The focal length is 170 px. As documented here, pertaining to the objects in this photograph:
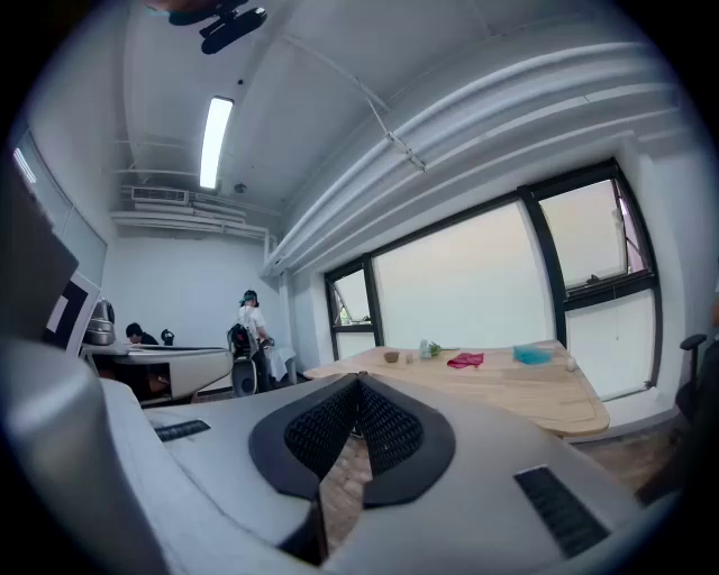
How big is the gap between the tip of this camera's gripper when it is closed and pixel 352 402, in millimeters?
25

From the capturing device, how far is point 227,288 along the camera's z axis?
240.2 centimetres

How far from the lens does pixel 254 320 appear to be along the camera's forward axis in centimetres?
179.2

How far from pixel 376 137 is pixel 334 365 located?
211.0cm

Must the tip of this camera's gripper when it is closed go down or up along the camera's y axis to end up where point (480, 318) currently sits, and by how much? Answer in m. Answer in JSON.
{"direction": "down", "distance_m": 0.212}

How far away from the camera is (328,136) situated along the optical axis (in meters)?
1.675

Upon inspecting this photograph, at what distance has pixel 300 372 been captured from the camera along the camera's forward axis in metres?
2.772

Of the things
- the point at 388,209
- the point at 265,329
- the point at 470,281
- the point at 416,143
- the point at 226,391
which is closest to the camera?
the point at 416,143

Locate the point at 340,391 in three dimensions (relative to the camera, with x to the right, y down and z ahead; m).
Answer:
(-0.011, 0.063, 0.090)

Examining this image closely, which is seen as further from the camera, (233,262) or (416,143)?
(233,262)

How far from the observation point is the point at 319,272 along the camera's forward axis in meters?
2.577

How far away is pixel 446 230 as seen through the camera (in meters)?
1.395

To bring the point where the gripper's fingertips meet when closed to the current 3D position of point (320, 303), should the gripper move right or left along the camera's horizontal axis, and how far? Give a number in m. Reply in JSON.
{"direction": "left", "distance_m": 0.577}

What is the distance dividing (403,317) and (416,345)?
31.2 centimetres

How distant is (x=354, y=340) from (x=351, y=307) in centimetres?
52.4

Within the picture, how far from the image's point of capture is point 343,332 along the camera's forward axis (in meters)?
2.373

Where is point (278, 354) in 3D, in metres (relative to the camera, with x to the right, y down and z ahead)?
(-1.090, 0.920, 2.044)

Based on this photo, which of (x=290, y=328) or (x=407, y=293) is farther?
(x=290, y=328)

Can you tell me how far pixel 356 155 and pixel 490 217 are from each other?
4.863ft

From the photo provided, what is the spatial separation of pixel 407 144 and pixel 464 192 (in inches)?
19.97

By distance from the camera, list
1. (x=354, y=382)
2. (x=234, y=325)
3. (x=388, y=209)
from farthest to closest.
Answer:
(x=234, y=325) > (x=388, y=209) > (x=354, y=382)

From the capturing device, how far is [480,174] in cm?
87.5

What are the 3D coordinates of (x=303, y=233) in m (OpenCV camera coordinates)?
(-0.579, -0.546, 1.668)

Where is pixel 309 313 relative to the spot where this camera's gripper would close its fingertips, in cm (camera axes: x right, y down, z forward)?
(-74.9, 37.5, 236.6)

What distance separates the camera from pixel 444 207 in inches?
45.35

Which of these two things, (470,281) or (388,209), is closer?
(470,281)

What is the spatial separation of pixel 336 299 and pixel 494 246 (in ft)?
7.086
